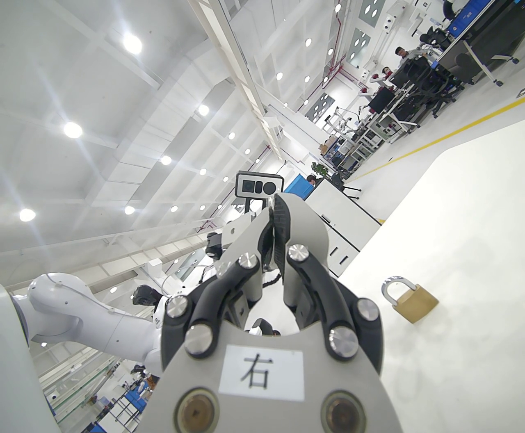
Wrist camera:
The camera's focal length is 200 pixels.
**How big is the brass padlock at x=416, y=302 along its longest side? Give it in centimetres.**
6.2 centimetres

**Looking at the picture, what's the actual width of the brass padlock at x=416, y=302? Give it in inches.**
1.7 inches

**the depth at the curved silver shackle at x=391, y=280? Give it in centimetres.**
24.7 centimetres

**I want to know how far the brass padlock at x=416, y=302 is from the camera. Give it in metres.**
0.231 metres

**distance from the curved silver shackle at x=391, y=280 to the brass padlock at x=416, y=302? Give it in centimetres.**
3.7 centimetres

